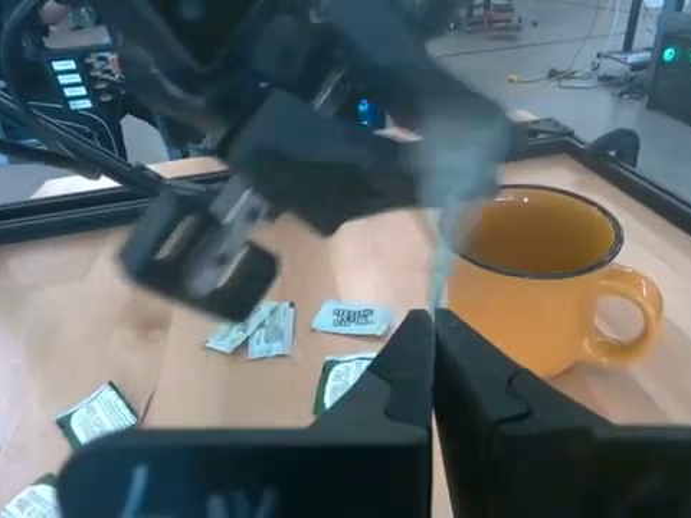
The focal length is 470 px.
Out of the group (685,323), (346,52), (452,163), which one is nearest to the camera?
(452,163)

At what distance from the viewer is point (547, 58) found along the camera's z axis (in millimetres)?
4194

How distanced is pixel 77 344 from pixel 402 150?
0.35 m

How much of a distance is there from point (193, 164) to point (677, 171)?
2762 millimetres

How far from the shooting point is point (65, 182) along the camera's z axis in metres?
0.67

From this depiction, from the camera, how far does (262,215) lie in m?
0.18

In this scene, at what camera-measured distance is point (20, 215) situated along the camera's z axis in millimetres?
573

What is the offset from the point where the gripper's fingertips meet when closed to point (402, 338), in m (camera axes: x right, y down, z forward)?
(-0.010, -0.004, -0.022)

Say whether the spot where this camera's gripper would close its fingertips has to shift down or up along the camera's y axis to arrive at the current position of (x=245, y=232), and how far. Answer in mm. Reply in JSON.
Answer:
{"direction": "up", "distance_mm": 29}

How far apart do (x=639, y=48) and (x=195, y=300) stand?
5.08m

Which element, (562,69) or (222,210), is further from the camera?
(562,69)

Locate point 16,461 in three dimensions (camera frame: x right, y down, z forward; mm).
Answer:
(-200, 124, 304)

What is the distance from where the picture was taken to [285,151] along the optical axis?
5.97 inches

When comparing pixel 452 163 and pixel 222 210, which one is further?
pixel 222 210

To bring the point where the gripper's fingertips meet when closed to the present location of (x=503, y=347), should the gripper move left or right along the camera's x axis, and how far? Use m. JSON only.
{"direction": "right", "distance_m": 0.080}

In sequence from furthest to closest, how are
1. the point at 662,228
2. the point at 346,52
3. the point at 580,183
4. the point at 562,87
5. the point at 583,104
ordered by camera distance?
the point at 562,87 > the point at 583,104 > the point at 580,183 > the point at 662,228 > the point at 346,52

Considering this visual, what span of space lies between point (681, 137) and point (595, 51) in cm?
186.9

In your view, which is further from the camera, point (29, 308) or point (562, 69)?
point (562, 69)

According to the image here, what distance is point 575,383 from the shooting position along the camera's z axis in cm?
29.4

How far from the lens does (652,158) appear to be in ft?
8.61

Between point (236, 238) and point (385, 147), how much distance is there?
69mm

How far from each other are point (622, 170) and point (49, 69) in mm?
1695

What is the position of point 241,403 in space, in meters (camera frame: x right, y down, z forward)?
(-0.069, 0.097, 0.320)

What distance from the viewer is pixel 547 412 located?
5.9cm

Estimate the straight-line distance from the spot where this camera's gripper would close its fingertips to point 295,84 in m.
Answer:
0.11

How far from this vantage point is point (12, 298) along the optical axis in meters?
0.46

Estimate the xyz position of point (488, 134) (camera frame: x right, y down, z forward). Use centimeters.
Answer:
(4.3, -3.8, 13.7)
